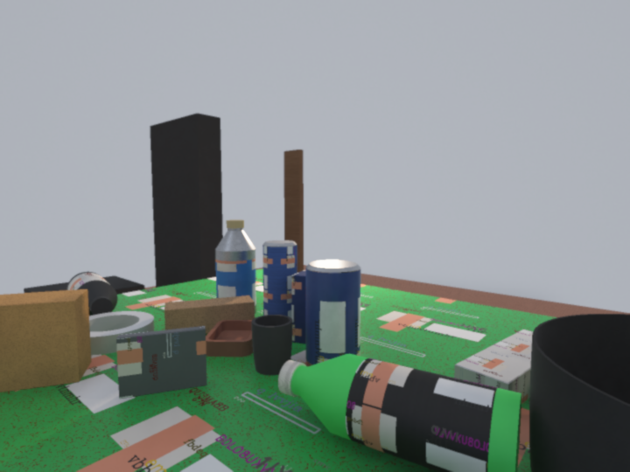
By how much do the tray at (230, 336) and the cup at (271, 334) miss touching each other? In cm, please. 3 centimetres
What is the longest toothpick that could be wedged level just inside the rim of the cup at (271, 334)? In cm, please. 4 centimetres
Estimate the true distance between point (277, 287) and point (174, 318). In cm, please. 15 centimetres
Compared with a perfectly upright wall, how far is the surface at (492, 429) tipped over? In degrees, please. 38°
